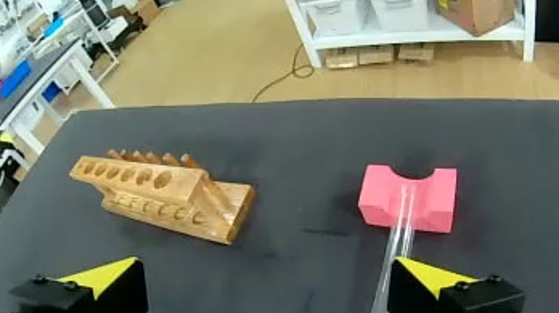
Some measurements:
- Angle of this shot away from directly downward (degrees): 45 deg
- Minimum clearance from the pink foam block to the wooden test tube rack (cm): 12 cm
